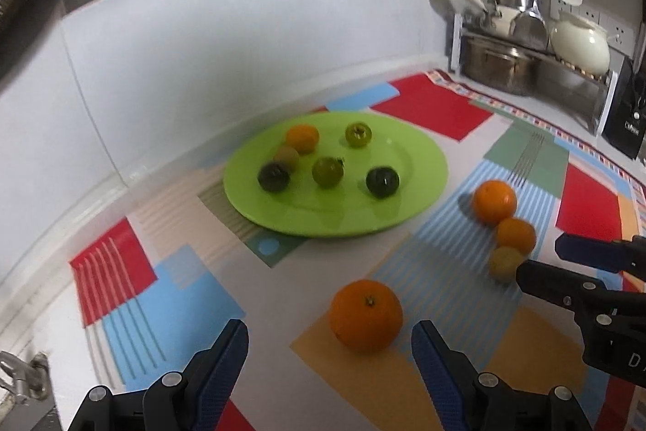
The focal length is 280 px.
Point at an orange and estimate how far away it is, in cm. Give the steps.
Position in the image: (364, 315)
Edges: (338, 291), (393, 340)
Size in the image = sqrt((393 - 338)**2 + (340 - 291)**2) = 74 px
Physical size ~ 3.9 cm
Depth = focal length * physical size / size in the image = 280 * 3.9 / 74 = 14.8 cm
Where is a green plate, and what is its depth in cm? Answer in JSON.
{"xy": [306, 210], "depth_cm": 21.8}
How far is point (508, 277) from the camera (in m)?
0.160
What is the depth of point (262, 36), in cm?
24.5
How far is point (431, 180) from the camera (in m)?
0.228
